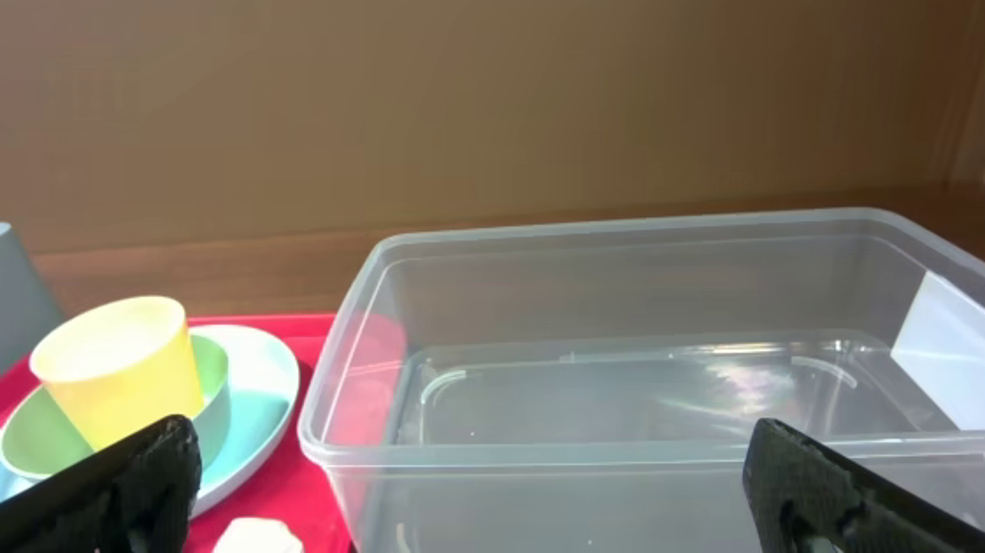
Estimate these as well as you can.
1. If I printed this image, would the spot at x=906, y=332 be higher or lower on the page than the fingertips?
Higher.
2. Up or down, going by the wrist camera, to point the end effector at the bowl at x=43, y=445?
Down.
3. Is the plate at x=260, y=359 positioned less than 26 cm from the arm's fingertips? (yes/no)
No.
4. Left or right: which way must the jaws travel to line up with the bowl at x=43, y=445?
Left.
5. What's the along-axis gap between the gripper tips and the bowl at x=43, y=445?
15.6 cm.
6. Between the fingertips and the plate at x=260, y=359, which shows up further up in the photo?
The plate at x=260, y=359.
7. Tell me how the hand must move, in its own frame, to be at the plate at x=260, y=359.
Left 15.0 cm, down 17.3 cm, forward 25.3 cm.
